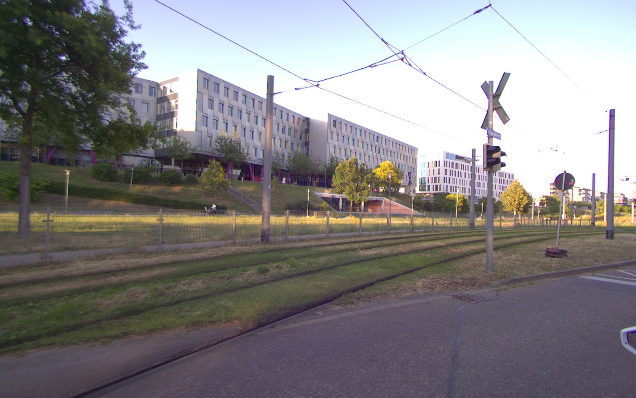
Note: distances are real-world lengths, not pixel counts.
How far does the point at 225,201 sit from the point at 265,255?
4640 cm

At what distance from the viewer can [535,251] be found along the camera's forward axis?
11942 millimetres

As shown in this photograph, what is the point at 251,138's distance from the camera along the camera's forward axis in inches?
3082

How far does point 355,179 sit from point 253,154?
3566 cm

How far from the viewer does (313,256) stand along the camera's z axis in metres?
8.49

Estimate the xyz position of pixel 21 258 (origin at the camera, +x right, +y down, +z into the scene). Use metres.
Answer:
(-6.70, 1.24, 7.32)

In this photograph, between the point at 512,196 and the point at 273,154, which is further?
the point at 512,196

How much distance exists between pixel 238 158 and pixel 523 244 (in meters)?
59.7

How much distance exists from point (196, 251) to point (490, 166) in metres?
8.08

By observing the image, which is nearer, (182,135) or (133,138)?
(133,138)

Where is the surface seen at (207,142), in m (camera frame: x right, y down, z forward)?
(-23.48, -11.85, 68.01)

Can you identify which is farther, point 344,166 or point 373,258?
point 344,166

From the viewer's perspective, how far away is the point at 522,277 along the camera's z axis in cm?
740

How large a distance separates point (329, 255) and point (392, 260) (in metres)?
1.75

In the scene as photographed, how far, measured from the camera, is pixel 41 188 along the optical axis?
39.6 meters

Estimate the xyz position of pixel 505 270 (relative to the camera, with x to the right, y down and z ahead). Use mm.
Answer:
(4444, 1587, 7810)

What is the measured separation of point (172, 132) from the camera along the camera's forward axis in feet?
204

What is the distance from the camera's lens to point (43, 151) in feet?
164

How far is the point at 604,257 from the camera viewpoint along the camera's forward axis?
429 inches

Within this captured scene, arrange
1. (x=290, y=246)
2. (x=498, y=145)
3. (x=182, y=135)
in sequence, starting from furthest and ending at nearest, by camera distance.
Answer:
(x=182, y=135) → (x=290, y=246) → (x=498, y=145)

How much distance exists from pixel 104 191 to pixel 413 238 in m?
42.3

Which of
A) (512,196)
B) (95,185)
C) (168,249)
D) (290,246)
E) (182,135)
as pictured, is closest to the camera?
(168,249)

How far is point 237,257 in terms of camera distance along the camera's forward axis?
854cm
